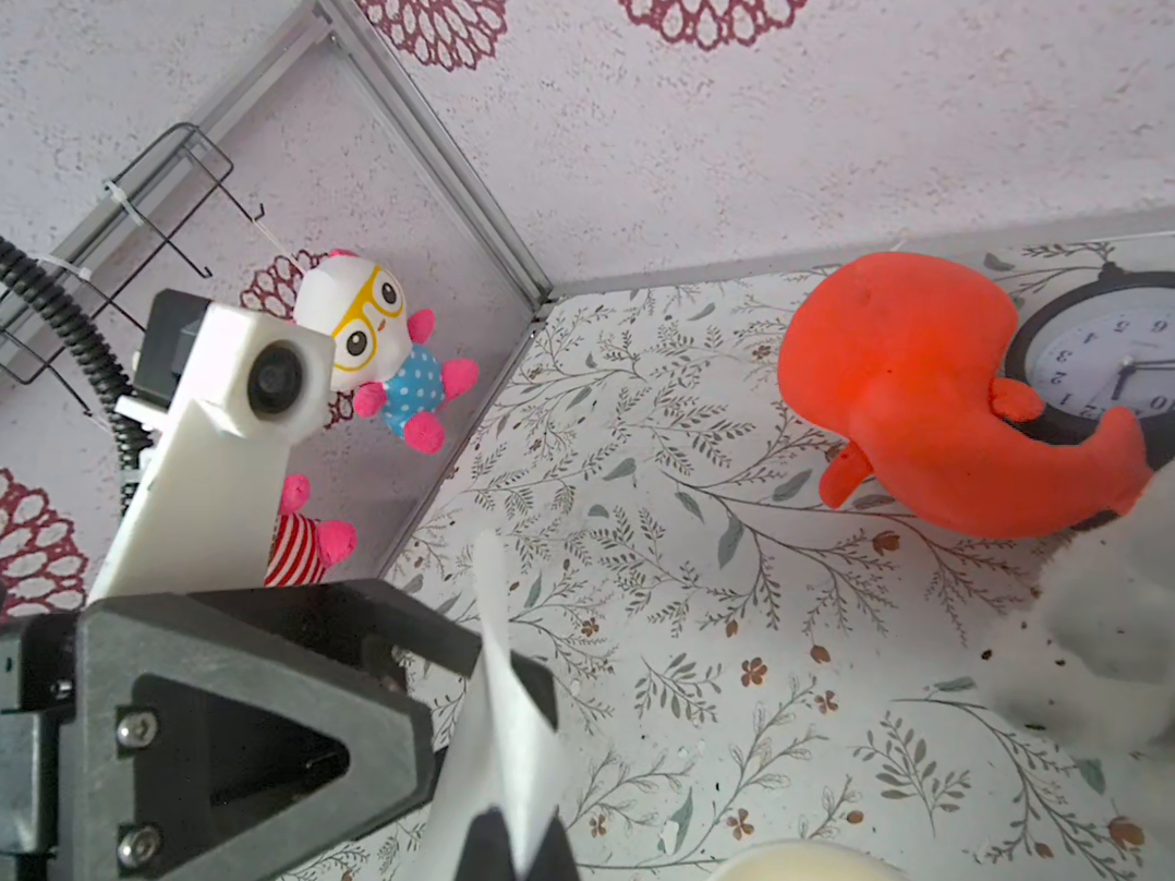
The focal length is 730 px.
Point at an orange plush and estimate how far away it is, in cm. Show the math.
Location: (892, 351)
Opposite edges: (942, 527), (992, 281)
Apparent size = √((992 − 942)² + (527 − 281)²) = 251 px
True size ≈ 13.8 cm
Distance = focal length × true size ÷ apparent size = 730 × 13.8 ÷ 251 = 40.1 cm
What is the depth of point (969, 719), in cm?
35.4
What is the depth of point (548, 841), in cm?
8.6
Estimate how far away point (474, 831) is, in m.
0.091
